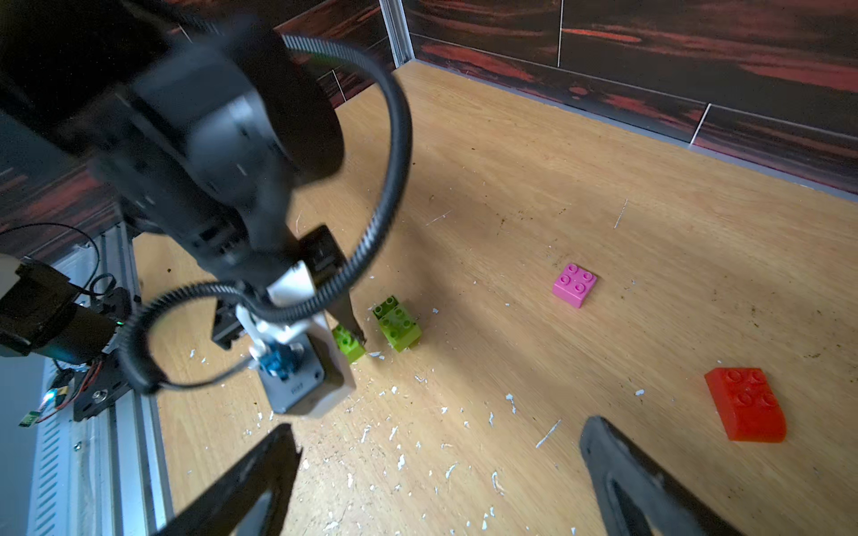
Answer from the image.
Between the claim that the pink studded plastic brick at pixel (573, 285) is further left than the lime green lego brick at pixel (400, 328) and the claim that the lime green lego brick at pixel (400, 328) is further left than the pink studded plastic brick at pixel (573, 285), which is correct, the first claim or the second claim?
the second claim
Suppose the red studded plastic brick at pixel (746, 403) and the pink studded plastic brick at pixel (573, 285) swapped spots. In the image, which side of the pink studded plastic brick at pixel (573, 285) would the red studded plastic brick at pixel (746, 403) then be on: right or left?
left
Between the red studded plastic brick at pixel (746, 403) and the lime green lego brick at pixel (400, 328), which has the larger pixel column number, counting from the image's left edge: the lime green lego brick at pixel (400, 328) or the red studded plastic brick at pixel (746, 403)?
the red studded plastic brick
